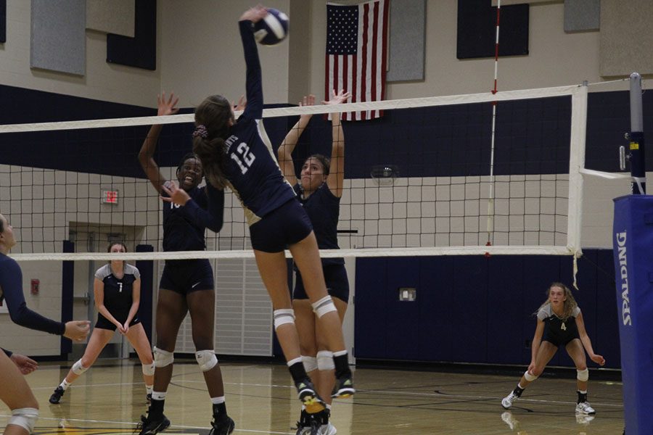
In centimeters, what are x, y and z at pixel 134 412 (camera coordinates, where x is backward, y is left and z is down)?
(-1636, 194, 197)

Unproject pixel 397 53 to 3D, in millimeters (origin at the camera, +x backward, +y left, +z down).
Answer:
(-29274, -1282, -2978)

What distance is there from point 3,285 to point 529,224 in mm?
18931

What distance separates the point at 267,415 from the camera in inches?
635

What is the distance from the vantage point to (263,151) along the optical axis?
8.93 meters

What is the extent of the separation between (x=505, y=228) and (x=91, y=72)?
27.2 ft

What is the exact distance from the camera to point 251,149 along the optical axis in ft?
29.2

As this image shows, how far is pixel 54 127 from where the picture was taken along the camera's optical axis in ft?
55.2

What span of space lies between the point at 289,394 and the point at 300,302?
346 inches

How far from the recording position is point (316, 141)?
99.1 ft

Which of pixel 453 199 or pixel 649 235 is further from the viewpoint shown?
pixel 453 199

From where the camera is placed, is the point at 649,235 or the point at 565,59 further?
the point at 565,59

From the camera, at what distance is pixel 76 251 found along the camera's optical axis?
30.0 m

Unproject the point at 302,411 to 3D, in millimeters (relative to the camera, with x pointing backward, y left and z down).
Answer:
(-11234, 164, 1350)

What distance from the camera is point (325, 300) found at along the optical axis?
9.10m

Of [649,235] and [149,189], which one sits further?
[149,189]

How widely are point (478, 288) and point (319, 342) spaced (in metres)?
16.8

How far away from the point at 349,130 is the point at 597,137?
17.8 ft

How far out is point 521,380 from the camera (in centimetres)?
1823

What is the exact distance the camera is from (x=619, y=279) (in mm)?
9877

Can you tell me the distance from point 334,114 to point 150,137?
1624 millimetres
